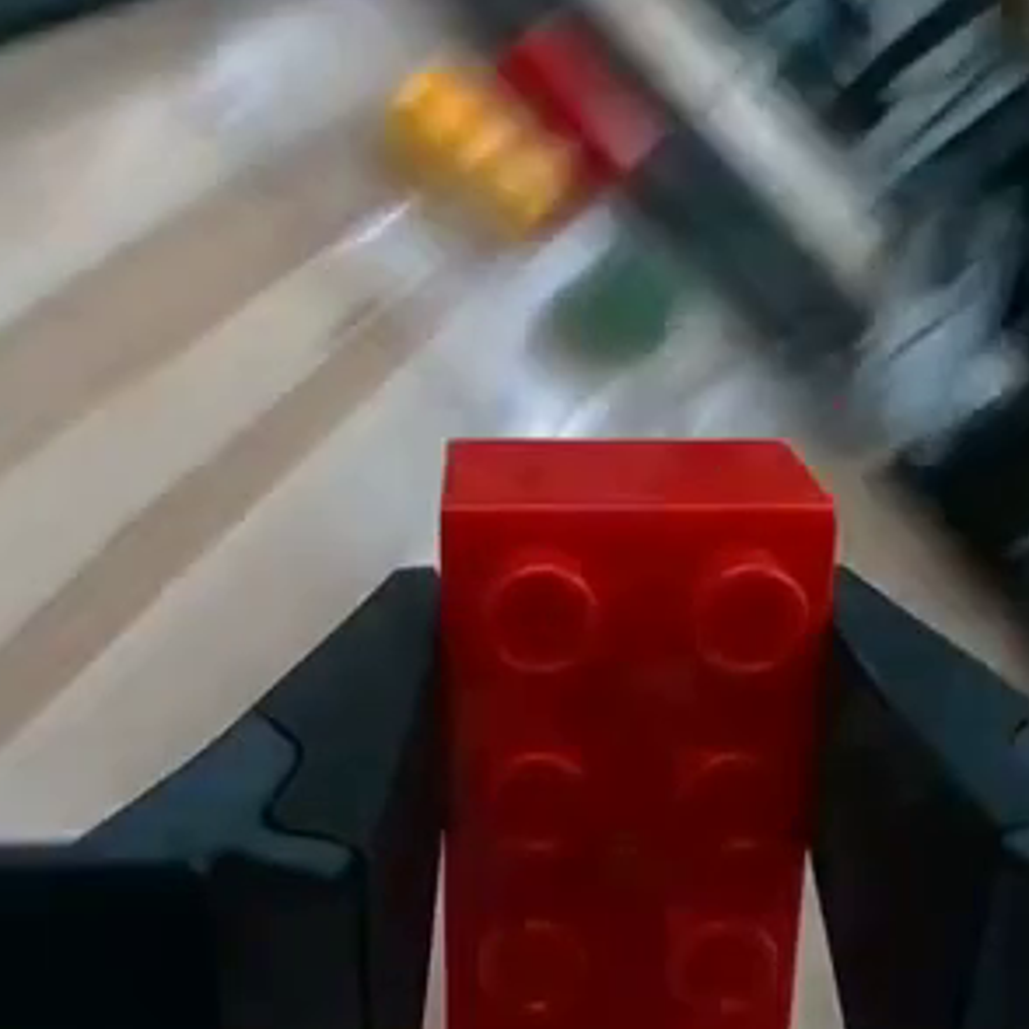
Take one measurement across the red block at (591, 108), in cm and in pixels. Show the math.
Real size ≈ 6.8 cm
Opposite edges: (527, 37), (639, 161)
Size in pixels = √((639 − 527)² + (161 − 37)²) = 167 px
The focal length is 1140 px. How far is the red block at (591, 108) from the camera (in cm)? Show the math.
Distance = focal length × real size / size in pixels = 1140 × 6.8 / 167 = 46.4 cm
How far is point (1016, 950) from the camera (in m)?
0.060
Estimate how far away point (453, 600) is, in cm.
9.0
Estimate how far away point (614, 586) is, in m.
0.089
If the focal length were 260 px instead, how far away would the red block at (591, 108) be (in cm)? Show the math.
Distance = focal length × real size / size in pixels = 260 × 6.8 / 167 = 10.6 cm
